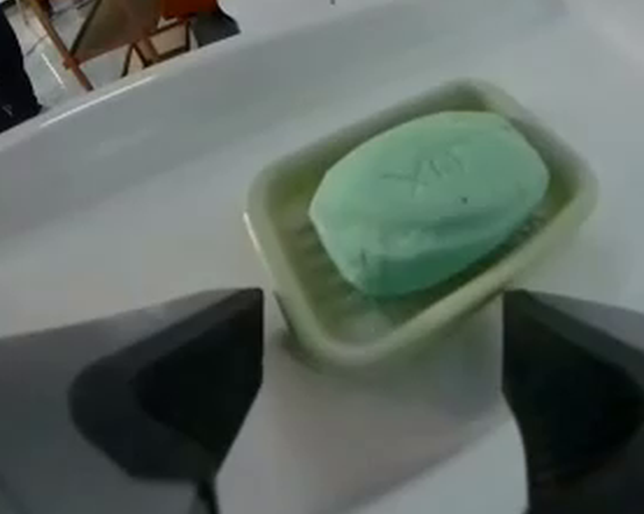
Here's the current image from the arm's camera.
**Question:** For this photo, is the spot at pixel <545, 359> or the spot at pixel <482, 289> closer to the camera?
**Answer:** spot at pixel <545, 359>

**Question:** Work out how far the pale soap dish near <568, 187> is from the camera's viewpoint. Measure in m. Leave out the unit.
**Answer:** 0.115

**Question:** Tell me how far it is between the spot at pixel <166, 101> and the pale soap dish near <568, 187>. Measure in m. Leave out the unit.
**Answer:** 0.189

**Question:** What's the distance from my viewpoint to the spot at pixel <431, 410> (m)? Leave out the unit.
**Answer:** 0.115

